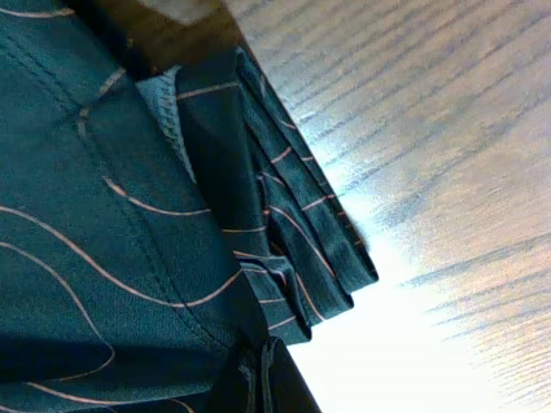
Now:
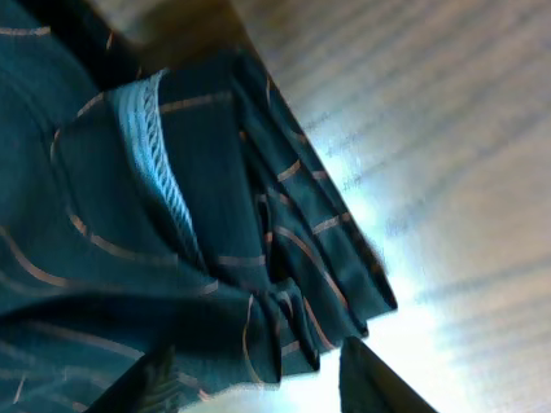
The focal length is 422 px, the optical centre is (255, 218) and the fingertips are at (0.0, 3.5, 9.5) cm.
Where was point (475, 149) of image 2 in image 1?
[460, 150]
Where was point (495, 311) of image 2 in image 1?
[479, 291]
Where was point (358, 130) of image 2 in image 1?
[366, 135]
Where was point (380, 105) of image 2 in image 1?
[384, 114]
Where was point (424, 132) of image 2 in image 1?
[420, 137]
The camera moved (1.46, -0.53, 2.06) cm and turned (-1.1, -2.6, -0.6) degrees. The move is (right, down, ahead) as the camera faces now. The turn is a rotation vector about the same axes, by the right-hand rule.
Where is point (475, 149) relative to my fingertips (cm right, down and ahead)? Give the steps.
Match in image 1: (460, 150)
Lens distortion: small
Corrected for the turn = (460, 150) rotated by (1.1, 2.6, 0.6) degrees = (486, 142)
Parallax in x = 486 - 475 = 11 px
Pixels from centre = 486 - 255 = 231 px
Depth = (focal length * move right - pixels from centre * move ahead) / parallax = (422 * 1.46 - 231 * 2.06) / 11 = (616.12 - 475.86) / 11 = 140.26 / 11 = 12.8 cm
Right of the camera = (x - centre x) * depth / focal length = (475 - 255) * 12.8 / 422 = 6.7 cm
Down from the camera = (y - centre y) * depth / focal length = (149 - 218) * 12.8 / 422 = -2.1 cm
Offset = (right, down, depth) - fingertips = (6.7, -2.1, 12.8) - (0.0, 3.5, 9.5) = (6.7, -5.6, 3.3) cm
Would closing now pinch that exact spot? no
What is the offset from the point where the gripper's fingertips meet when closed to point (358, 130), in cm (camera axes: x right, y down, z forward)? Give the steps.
Match in image 1: (366, 135)
Lens distortion: small
Corrected for the turn = (366, 135) rotated by (1.1, 2.6, 0.6) degrees = (388, 127)
Parallax in x = 388 - 358 = 30 px
Pixels from centre = 388 - 255 = 133 px
Depth = (focal length * move right - pixels from centre * move ahead) / parallax = (422 * 1.46 - 133 * 2.06) / 30 = (616.12 - 273.98) / 30 = 342.14 / 30 = 11.4 cm
Right of the camera = (x - centre x) * depth / focal length = (358 - 255) * 11.4 / 422 = 2.8 cm
Down from the camera = (y - centre y) * depth / focal length = (130 - 218) * 11.4 / 422 = -2.4 cm
Offset = (right, down, depth) - fingertips = (2.8, -2.4, 11.4) - (0.0, 3.5, 9.5) = (2.8, -5.9, 1.9) cm
Would closing now pinch that exact spot? no
